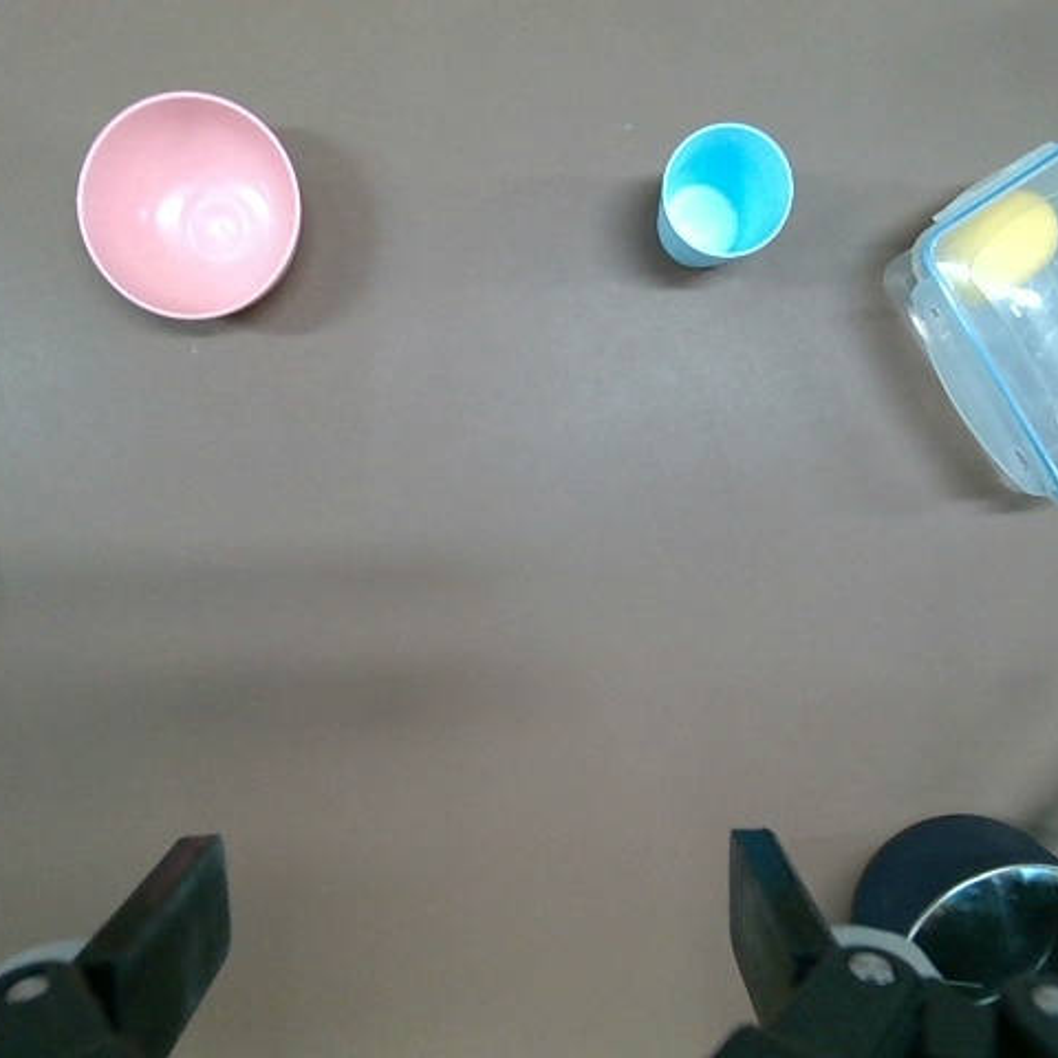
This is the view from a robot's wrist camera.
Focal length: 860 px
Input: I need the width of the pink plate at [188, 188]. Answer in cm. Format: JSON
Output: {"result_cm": 13.4}
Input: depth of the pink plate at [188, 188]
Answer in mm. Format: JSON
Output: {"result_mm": 541}
